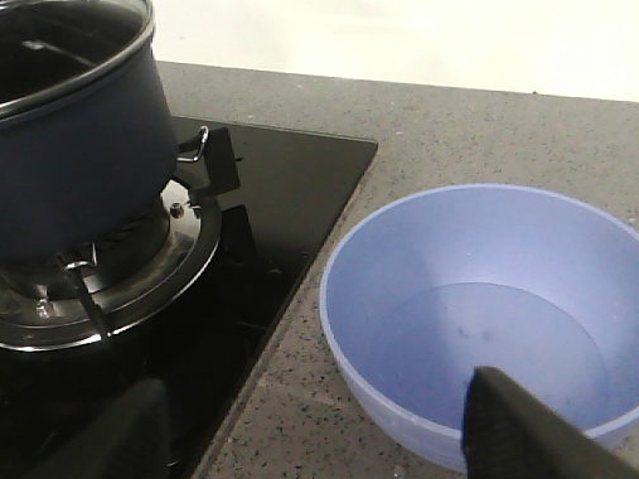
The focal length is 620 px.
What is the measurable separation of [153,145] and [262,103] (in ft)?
0.802

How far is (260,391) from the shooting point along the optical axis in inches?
12.68

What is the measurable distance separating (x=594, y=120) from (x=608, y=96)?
3.4 cm

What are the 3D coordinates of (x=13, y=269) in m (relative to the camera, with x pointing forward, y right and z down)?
(0.358, -0.177, 0.017)

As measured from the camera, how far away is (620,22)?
45.6 cm

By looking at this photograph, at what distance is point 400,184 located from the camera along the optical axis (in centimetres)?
44.6

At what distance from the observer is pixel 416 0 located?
50.3cm

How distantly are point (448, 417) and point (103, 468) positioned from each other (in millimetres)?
229

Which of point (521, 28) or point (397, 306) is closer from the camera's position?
point (397, 306)

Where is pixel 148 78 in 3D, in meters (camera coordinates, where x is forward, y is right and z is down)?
(0.311, -0.086, -0.080)

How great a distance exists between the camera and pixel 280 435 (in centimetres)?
30.1

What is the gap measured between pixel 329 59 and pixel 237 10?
96mm

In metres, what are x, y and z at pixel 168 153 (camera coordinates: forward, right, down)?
(0.338, -0.083, -0.047)

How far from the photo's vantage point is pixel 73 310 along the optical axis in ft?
1.177

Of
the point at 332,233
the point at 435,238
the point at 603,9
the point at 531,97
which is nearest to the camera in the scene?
the point at 435,238

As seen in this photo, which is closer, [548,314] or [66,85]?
[66,85]

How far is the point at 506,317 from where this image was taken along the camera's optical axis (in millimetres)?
320

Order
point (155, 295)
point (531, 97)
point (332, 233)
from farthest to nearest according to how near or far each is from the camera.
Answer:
point (531, 97) > point (332, 233) > point (155, 295)

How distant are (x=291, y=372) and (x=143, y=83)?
0.544 ft

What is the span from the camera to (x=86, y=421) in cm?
31.3

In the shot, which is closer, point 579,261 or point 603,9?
point 579,261

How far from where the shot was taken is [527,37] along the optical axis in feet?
1.605

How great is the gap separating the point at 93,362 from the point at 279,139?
0.236 m
